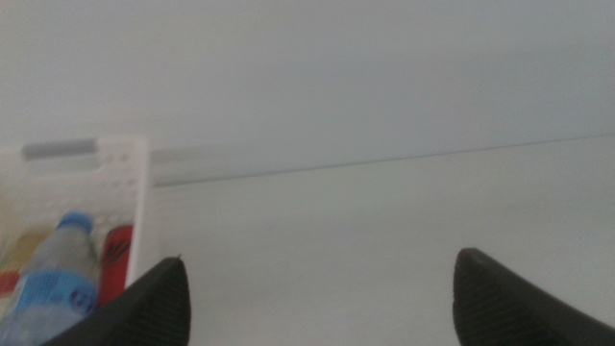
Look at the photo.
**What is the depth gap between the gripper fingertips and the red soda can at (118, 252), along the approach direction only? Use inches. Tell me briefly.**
I'd say 12.0 inches.

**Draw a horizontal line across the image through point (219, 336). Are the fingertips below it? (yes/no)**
No.

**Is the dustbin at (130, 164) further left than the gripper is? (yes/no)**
Yes.

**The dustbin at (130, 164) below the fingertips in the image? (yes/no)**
No.

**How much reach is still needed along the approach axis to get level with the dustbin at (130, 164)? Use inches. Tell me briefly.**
Approximately 13.4 inches.

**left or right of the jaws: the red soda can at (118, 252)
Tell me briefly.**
Left, no doubt.

